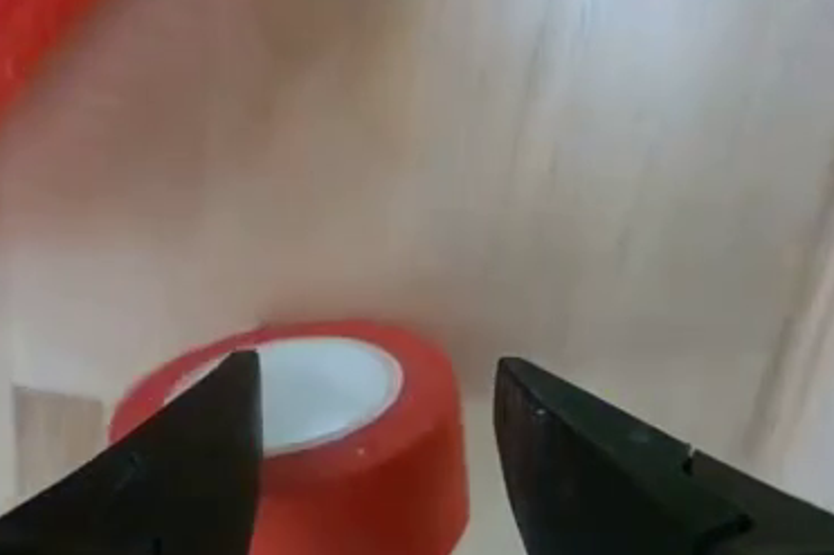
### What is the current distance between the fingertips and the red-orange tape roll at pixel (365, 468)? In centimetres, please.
1.2 cm

